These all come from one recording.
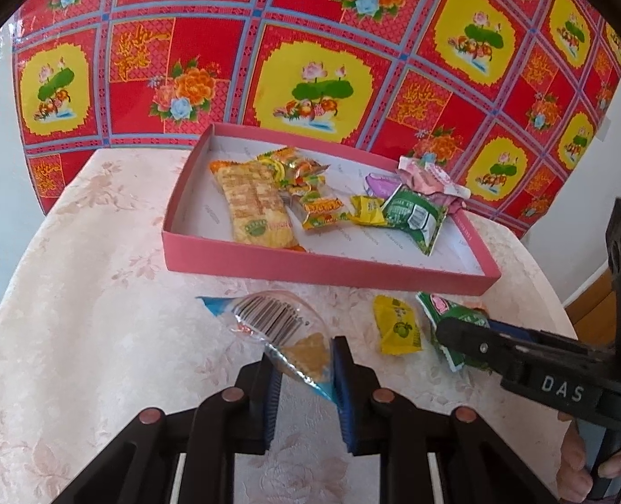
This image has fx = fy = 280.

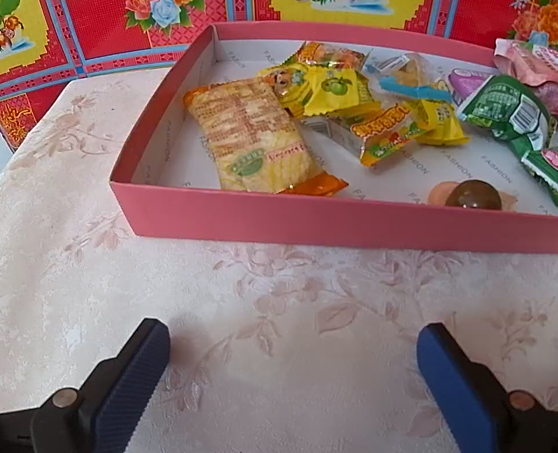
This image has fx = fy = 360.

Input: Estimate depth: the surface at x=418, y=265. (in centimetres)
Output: ~13.4 cm
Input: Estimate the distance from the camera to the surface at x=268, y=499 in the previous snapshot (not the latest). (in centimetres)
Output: ~8.4 cm
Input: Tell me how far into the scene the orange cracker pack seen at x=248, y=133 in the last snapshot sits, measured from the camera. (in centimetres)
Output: ~14.7 cm
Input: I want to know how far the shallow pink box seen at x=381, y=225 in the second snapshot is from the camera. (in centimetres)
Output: ~12.5 cm
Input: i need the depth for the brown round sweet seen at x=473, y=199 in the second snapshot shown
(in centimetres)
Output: ~13.5 cm
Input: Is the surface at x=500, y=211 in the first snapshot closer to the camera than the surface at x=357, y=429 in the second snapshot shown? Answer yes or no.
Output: No
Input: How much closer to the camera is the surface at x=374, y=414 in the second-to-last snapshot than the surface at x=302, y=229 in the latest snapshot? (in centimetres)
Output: 6.0 cm
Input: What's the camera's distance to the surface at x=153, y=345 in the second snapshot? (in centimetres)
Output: ~9.9 cm
